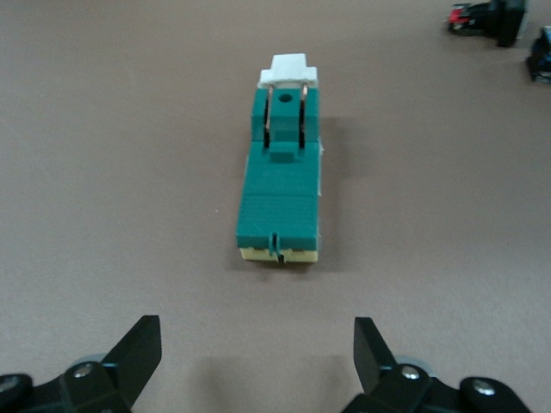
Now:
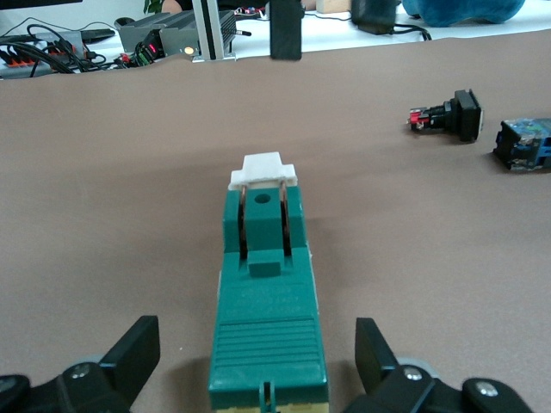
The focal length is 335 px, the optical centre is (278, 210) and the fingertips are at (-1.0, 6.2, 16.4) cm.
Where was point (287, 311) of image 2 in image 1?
[295, 189]
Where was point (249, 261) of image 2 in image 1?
[270, 149]
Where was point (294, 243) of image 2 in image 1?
[307, 138]
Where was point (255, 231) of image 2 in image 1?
[277, 125]
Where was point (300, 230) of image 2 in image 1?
[314, 127]
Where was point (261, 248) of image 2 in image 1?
[280, 140]
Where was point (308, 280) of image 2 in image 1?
[315, 168]
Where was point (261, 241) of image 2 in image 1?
[281, 134]
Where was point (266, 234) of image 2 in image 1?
[286, 129]
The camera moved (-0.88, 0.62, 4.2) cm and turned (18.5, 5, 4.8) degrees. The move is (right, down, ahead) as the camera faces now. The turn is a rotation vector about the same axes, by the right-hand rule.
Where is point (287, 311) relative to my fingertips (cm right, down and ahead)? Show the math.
Same point in image 1: (295, 189)
Lens distortion: small
With the camera's turn undone = (295, 189) rotated by (-18.5, -5, -4.8) degrees = (268, 299)
Parallax in x = 268 − 287 = -19 px
Pixels from centre = 268 − 278 = -10 px
Depth = (focal length × move right − pixels from centre × move ahead) / parallax = (335 × (-0.88) − (-10) × 4.2) / (-19) = (-294.8 − (-42)) / (-19) = -252.8 / (-19) = 13.3 cm
Right of the camera = (x − centre x) × depth / focal length = (287 − 278) × 13.3 / 335 = 0.4 cm
Down from the camera = (y − centre y) × depth / focal length = (311 − 210) × 13.3 / 335 = 4.0 cm
From the fingertips = (right, down, depth) − fingertips = (0.4, 4.0, 13.3) − (-1.0, 6.2, 16.4) = (1.4, -2.2, -3.1) cm
Between the fingers? no
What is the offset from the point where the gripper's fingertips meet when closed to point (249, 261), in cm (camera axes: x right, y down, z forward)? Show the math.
Same point in image 1: (270, 149)
Lens distortion: small
With the camera's turn undone = (270, 149) rotated by (-18.5, -5, -4.8) degrees = (240, 260)
Parallax in x = 240 − 249 = -9 px, too small to triangulate
Depth by eye ≈ 15.5 cm
Right of the camera = (x − centre x) × depth / focal length = (249 − 278) × 15.5 / 335 = -1.3 cm
Down from the camera = (y − centre y) × depth / focal length = (261 − 210) × 15.5 / 335 = 2.4 cm
From the fingertips = (right, down, depth) − fingertips = (-1.3, 2.4, 15.5) − (-1.0, 6.2, 16.4) = (-0.3, -3.8, -0.9) cm
Between the fingers? no
